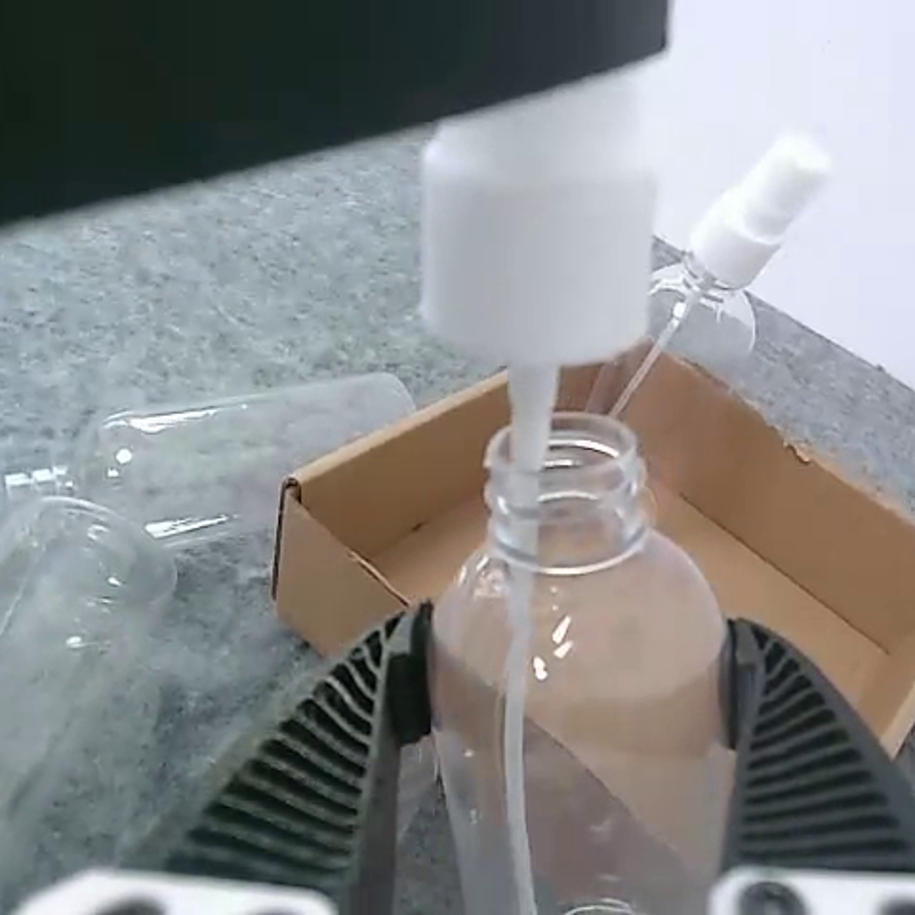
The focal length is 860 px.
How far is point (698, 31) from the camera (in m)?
0.452
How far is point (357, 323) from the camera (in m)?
0.366
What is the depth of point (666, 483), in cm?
33.7
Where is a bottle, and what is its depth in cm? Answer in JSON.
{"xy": [626, 763], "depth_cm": 10.8}
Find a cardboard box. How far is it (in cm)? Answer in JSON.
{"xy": [805, 553], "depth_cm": 31.5}
